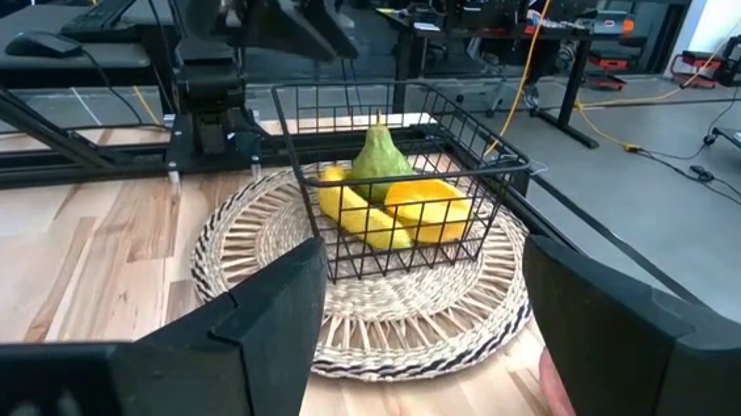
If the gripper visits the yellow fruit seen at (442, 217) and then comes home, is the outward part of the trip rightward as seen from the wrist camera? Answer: Yes.
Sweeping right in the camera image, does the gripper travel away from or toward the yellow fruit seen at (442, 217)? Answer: Toward.
